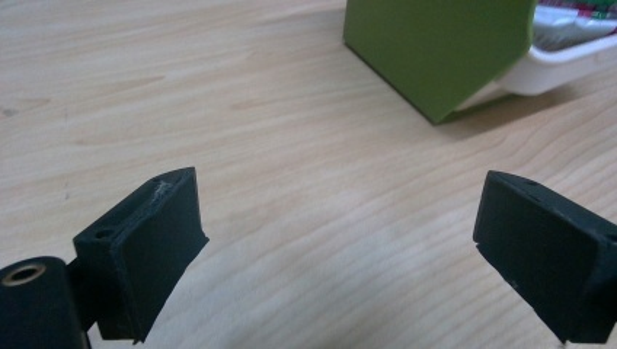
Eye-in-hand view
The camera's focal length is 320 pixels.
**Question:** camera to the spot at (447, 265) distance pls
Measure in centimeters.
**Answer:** 14.0 cm

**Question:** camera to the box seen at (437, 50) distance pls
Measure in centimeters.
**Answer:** 17.9 cm

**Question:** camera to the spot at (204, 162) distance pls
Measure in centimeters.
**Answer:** 17.4 cm

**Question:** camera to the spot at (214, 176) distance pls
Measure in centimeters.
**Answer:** 16.8 cm

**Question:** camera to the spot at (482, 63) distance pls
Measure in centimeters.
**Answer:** 15.6 cm

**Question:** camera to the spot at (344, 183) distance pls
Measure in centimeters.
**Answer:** 16.8 cm

